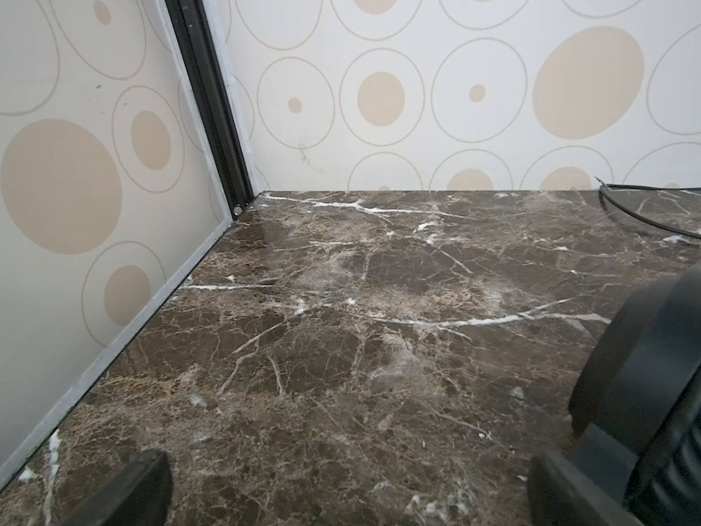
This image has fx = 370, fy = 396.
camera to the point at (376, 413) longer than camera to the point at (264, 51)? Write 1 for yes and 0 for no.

0

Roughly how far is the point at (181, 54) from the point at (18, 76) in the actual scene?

195 mm

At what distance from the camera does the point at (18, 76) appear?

272 mm

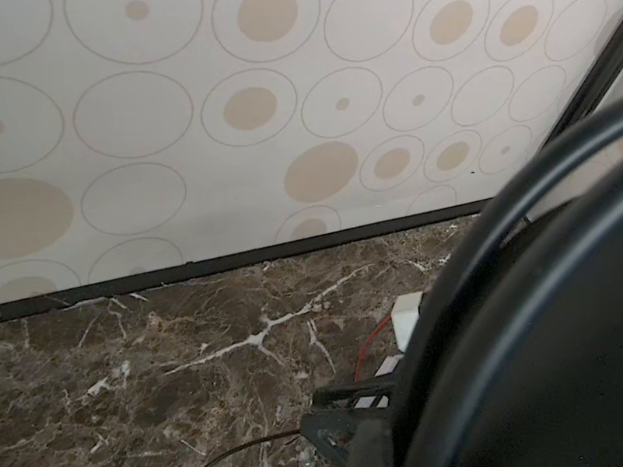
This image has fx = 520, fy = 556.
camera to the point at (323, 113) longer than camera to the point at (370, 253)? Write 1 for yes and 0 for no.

0

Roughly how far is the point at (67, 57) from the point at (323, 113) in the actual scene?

266 mm

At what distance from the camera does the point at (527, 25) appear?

617 mm

